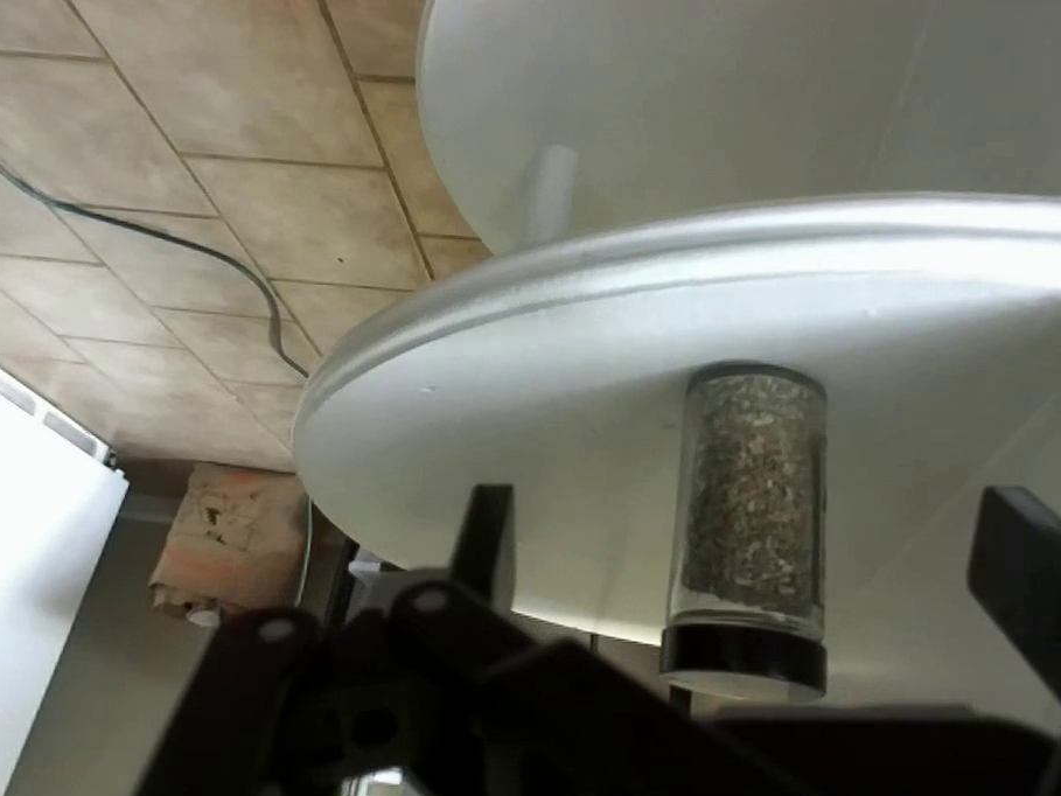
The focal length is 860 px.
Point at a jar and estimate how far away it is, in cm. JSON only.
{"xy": [754, 490], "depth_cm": 23.7}
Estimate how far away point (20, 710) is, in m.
2.331
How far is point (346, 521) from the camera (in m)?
0.458
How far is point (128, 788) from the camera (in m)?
2.650
